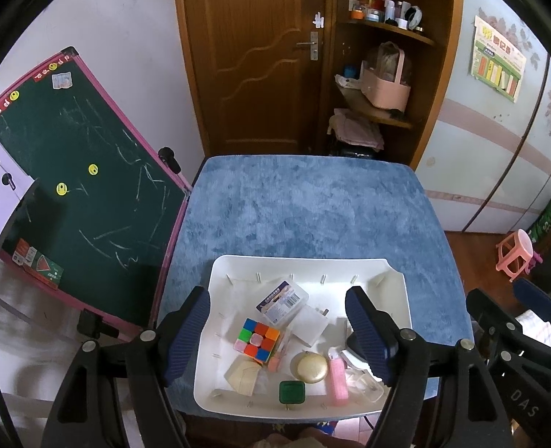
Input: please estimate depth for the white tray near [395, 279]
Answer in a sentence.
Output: Relative to the camera, the white tray near [395, 279] sits at a depth of 333mm.
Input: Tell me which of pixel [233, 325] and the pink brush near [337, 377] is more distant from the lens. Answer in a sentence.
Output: Checking pixel [233, 325] against the pink brush near [337, 377], the farther from the camera turns out to be pixel [233, 325].
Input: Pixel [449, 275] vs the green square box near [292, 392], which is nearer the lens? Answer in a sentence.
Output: Out of pixel [449, 275] and the green square box near [292, 392], closest to the camera is the green square box near [292, 392].
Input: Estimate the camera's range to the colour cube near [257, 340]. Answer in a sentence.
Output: Relative to the camera, the colour cube near [257, 340] sits at a depth of 292mm.
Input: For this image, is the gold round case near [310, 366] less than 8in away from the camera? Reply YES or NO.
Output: NO
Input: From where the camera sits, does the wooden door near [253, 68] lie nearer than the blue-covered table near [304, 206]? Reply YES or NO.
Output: NO
